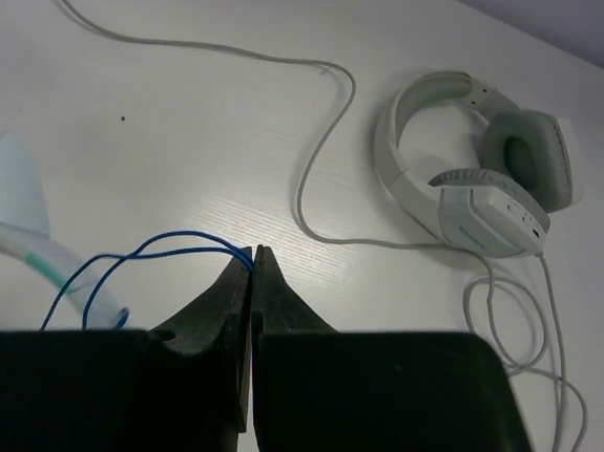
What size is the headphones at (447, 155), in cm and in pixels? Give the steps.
Physical span ≈ 19.8 cm
Endpoints: (379, 123), (562, 208)
Apparent span = sqrt((562 - 379)^2 + (208 - 123)^2) = 202 px
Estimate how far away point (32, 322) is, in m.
0.33
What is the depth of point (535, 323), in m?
0.44
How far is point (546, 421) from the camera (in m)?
0.42
